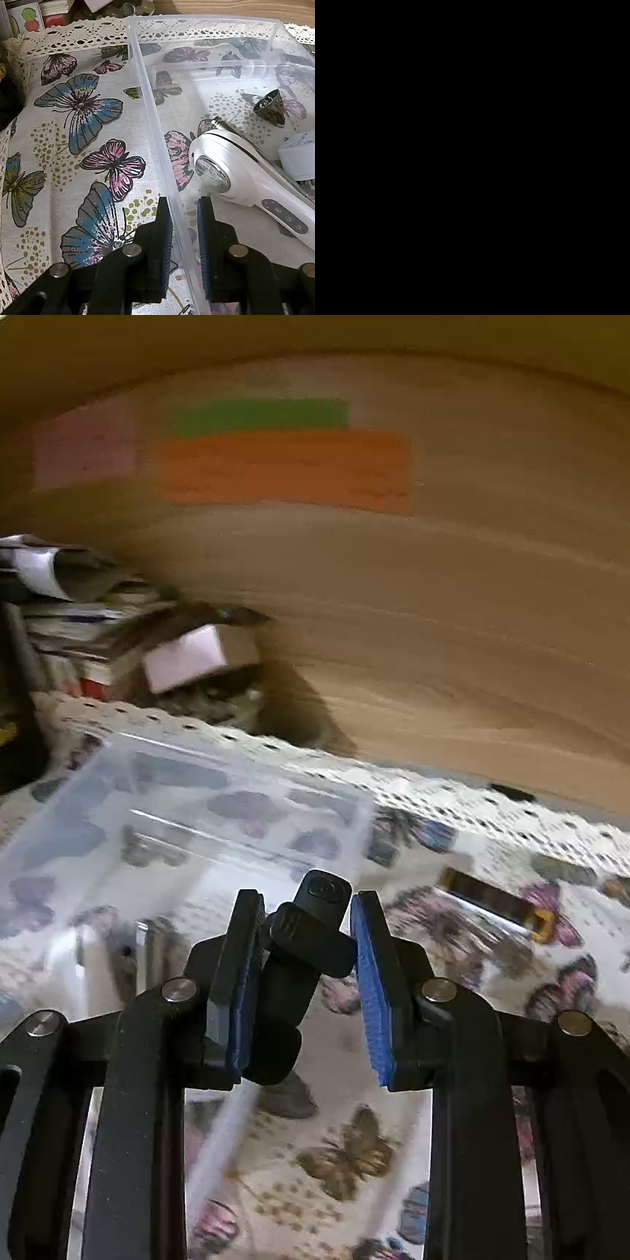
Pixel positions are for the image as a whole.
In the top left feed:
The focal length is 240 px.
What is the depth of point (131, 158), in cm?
19.1
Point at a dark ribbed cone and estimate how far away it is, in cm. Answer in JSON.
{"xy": [273, 106], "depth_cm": 21.9}
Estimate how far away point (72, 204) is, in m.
0.16
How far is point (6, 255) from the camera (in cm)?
12.9
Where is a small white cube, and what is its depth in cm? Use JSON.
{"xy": [301, 157], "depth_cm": 17.2}
